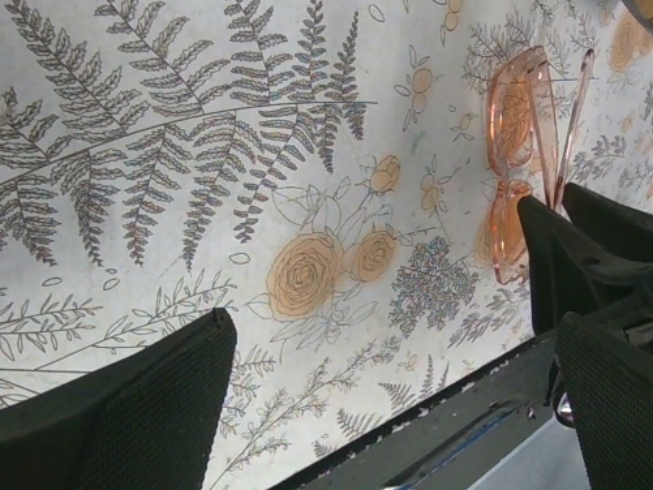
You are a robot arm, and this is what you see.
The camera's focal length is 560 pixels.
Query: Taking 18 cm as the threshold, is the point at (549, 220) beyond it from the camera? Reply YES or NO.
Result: YES
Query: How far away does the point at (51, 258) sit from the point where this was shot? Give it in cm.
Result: 17.0 cm
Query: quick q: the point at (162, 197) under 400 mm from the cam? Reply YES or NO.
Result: YES
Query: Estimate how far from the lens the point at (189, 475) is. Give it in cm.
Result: 12.2 cm
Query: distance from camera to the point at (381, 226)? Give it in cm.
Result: 26.1 cm
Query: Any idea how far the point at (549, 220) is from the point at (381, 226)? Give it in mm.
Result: 90 mm
